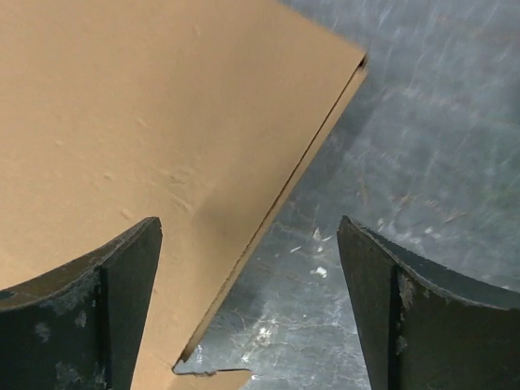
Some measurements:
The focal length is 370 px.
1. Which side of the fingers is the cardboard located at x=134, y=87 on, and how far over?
About 5.8 centimetres left, I think.
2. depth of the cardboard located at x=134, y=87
18.7 centimetres, roughly.
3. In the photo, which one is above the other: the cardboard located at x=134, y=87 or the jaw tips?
The cardboard located at x=134, y=87 appears above the jaw tips in the photo.
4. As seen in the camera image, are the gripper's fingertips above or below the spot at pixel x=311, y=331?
The gripper's fingertips appear above the spot at pixel x=311, y=331 in the camera image.
